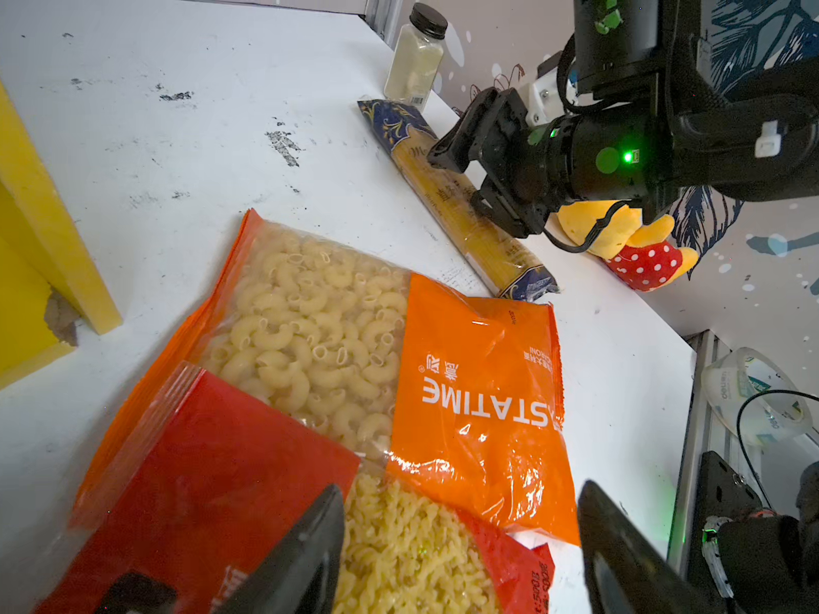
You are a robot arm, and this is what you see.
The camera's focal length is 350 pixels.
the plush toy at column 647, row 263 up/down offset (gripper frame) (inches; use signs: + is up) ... -2.9
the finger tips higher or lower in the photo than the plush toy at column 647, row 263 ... lower
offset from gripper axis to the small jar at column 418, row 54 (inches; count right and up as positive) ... [-1.8, +5.7]
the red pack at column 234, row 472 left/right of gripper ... left
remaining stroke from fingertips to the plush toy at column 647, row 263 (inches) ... 14.0
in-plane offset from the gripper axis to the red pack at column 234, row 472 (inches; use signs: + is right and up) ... [-4.0, -1.9]
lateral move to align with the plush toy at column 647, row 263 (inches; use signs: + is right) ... +9.6
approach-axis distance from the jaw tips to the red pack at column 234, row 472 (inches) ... 1.7
